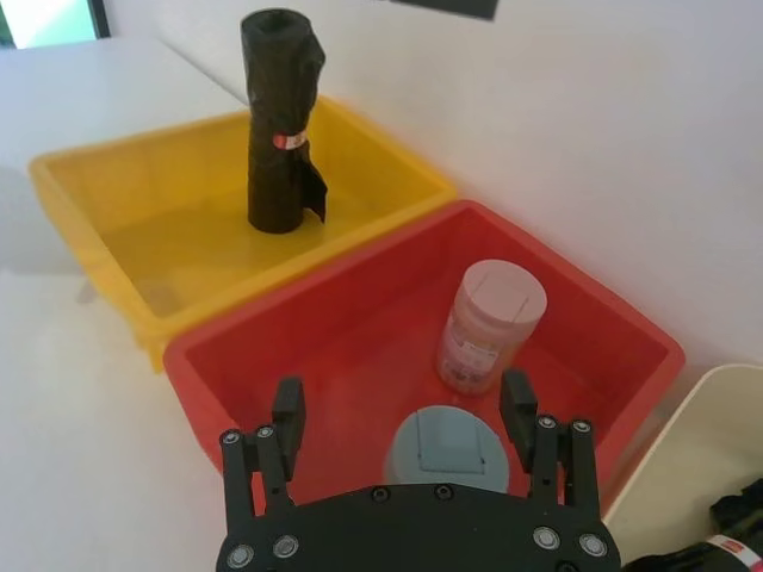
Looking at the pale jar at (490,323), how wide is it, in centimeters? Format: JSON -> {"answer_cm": 4.6}
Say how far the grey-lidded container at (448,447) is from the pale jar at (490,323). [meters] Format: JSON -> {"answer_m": 0.086}
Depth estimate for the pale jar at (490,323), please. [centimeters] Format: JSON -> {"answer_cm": 26.0}
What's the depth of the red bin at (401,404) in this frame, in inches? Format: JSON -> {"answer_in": 11.8}
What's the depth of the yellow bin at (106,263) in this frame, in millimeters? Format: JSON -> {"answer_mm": 247}
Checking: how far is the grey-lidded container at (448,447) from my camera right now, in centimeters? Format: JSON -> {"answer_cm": 19.5}
